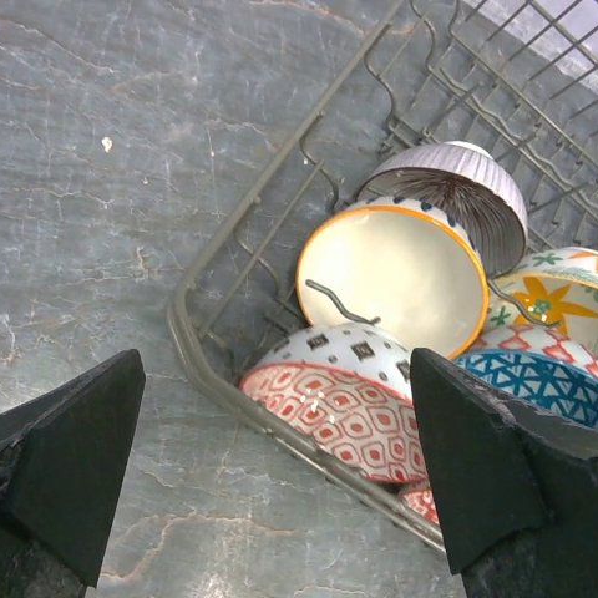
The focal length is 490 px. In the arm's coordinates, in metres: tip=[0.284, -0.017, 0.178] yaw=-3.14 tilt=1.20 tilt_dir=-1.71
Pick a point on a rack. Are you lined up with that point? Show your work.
Rack: pixel (441, 74)
Spot straight below the gripper: (180, 403)
Gap right in the image ≈ 0.221 m
Gap up in the image ≈ 0.304 m
Image right, in the arm's axes = (cos(yaw), sin(yaw)) = (cos(-3.14), sin(-3.14)) = (-1.000, -0.002)
Image up, in the arm's axes = (-sin(yaw), cos(yaw)) = (0.002, -1.000)
Move = gap right × image right + gap up × image up = 0.221 × (-1.000, -0.002) + 0.304 × (0.002, -1.000) = (-0.220, -0.304) m
Goal = tip + move = (0.284, -0.017) + (-0.220, -0.304) = (0.064, -0.321) m
Length of the move = √((-0.220)² + (-0.304)²) = 0.375 m
Lined up (within 0.02 m)? 0.375 ≥ 0.02, so no
